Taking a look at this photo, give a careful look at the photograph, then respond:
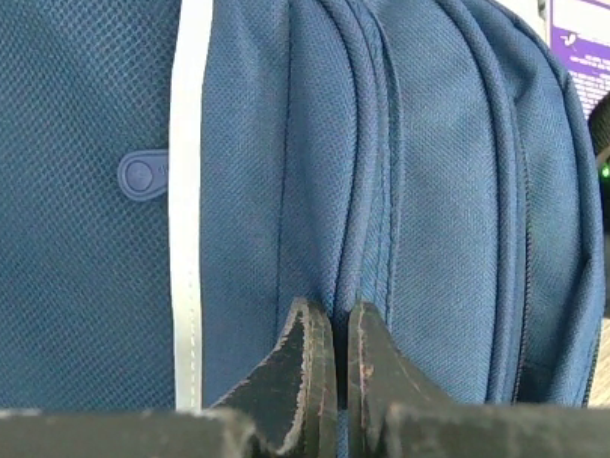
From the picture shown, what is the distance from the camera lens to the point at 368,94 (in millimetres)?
139

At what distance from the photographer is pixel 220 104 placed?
14.7 centimetres

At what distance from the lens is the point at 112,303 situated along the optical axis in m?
0.16

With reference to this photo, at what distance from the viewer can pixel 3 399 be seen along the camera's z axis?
0.17 metres

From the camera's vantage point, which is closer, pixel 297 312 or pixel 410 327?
pixel 297 312

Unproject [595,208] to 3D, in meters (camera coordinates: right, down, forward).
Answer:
(0.085, -0.006, 0.167)

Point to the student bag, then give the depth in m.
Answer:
(50,175), 0.158 m

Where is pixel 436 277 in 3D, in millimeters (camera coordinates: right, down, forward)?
(34, 13, 152)

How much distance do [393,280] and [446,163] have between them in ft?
0.11

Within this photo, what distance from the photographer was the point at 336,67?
0.459 ft

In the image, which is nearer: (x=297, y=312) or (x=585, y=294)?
(x=297, y=312)

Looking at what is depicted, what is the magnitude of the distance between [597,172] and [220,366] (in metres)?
0.12

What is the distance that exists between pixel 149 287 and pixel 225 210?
0.096 feet

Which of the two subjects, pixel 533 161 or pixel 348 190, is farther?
pixel 533 161

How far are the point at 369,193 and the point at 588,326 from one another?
0.258 ft

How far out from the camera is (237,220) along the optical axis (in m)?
0.15

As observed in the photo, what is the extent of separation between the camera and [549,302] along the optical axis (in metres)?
0.17

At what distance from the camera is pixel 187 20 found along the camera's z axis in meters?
0.14
